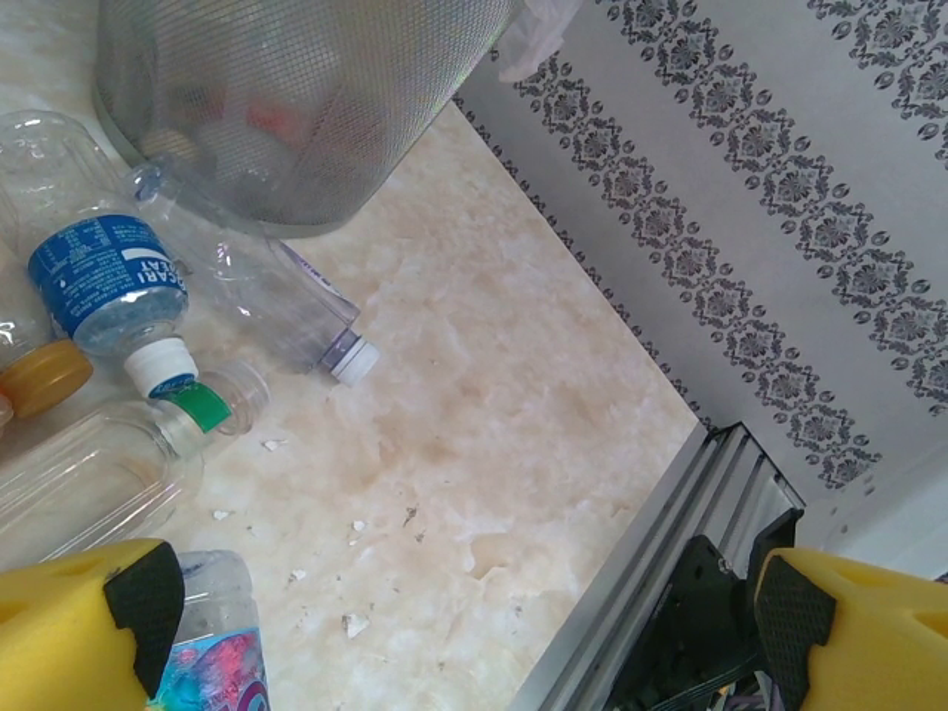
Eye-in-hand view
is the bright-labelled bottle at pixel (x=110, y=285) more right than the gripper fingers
No.

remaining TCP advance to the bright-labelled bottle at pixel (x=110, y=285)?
7.9 inches.

